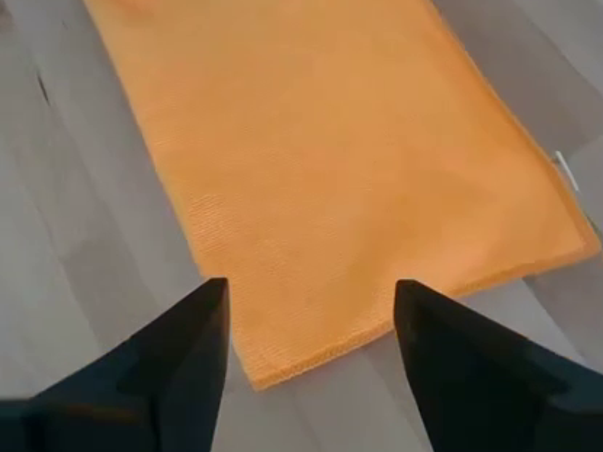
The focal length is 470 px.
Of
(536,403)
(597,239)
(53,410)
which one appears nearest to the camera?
(53,410)

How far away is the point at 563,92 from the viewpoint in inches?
10.86

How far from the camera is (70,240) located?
0.31m

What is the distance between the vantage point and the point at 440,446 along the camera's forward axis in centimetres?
8.6

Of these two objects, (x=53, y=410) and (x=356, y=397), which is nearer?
(x=53, y=410)

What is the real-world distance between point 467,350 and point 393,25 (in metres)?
0.27

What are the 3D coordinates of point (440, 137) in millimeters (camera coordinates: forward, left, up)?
(275, -80, 51)

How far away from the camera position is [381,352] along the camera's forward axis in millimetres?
267

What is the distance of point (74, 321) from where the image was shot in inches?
11.87

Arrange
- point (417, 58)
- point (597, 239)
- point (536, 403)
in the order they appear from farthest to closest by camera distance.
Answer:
point (417, 58)
point (597, 239)
point (536, 403)

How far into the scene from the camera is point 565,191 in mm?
261

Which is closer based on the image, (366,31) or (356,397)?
(356,397)

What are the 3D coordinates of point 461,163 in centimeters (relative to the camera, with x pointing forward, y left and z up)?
(26.8, -9.0, 3.5)

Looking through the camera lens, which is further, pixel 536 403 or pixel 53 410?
pixel 536 403

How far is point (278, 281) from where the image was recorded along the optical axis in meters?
0.28

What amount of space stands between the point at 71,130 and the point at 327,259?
8.18 inches

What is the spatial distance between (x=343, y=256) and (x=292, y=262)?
0.099 feet

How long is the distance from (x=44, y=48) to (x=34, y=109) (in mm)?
50

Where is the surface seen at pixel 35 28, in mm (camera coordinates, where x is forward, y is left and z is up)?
(351, 207, 154)

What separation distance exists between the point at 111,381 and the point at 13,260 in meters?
0.32

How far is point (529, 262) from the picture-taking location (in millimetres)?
255

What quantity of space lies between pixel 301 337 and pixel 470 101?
6.66 inches

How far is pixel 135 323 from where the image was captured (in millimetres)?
294
